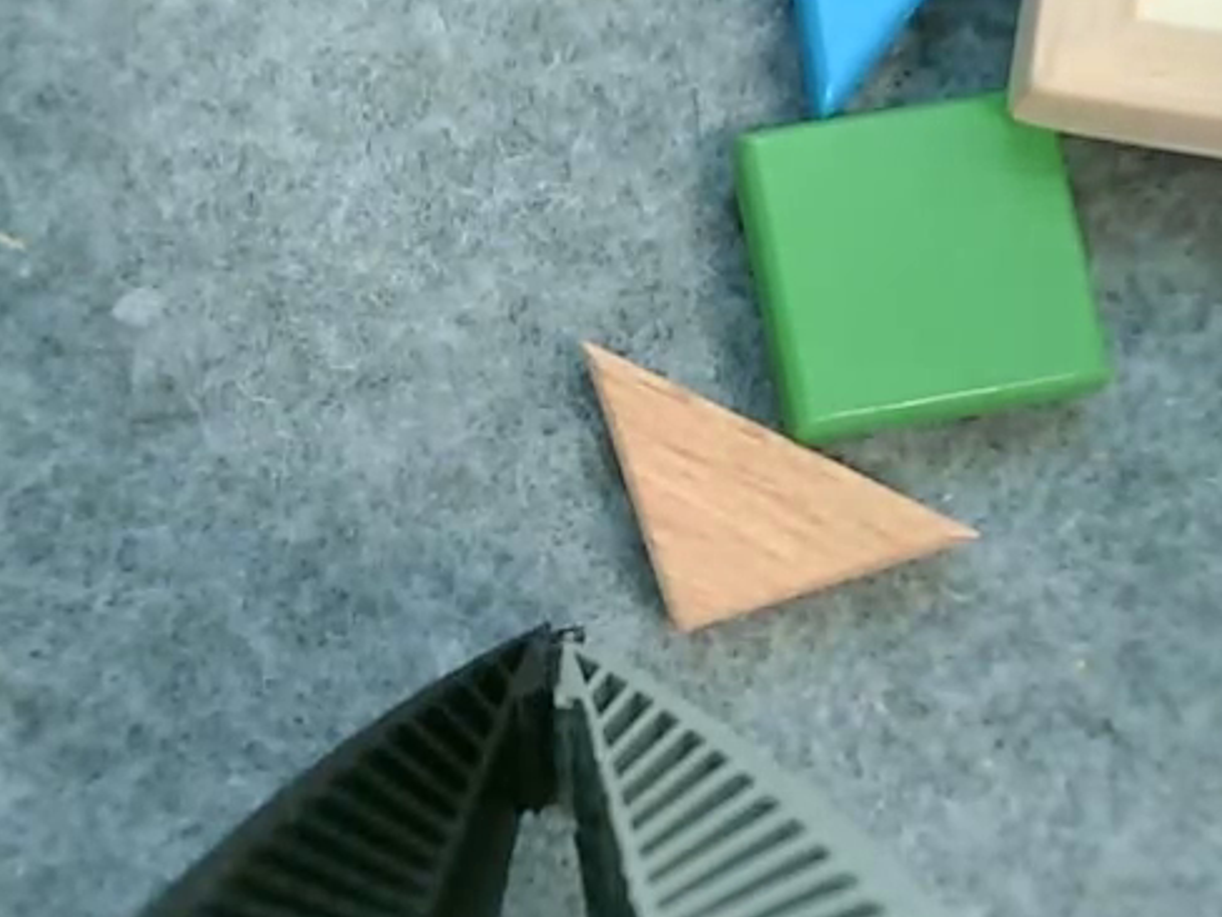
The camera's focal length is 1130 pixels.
Input: Which way should the camera pan to bring the green square @ (912,236) to the middle of the frame: right or left?
Output: right
Input: Sliding the camera sideways to centre the green square @ (912,236), which way should it move, right or left?
Output: right
